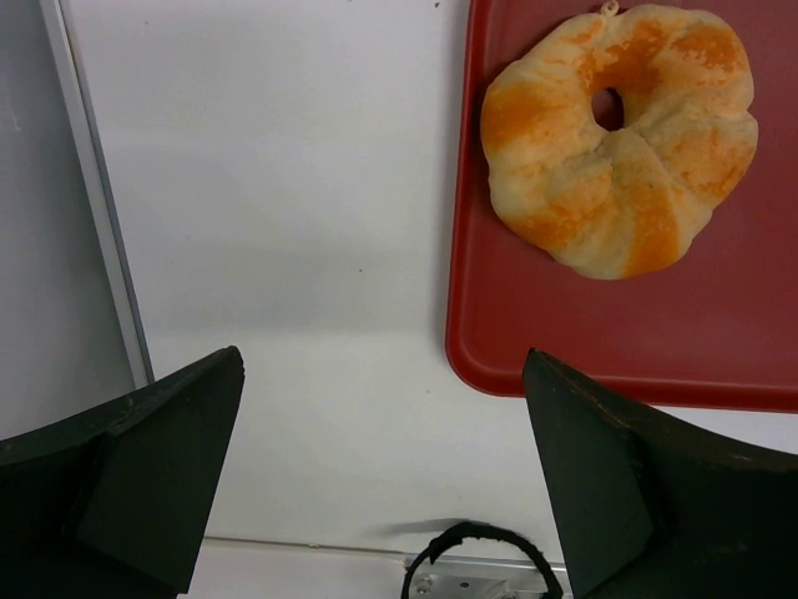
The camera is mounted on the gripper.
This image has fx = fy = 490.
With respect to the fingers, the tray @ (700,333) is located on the right.
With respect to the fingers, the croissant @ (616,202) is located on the right.
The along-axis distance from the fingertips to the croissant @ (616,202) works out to 7.6 cm.
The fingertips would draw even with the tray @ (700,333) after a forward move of 7.3 cm.
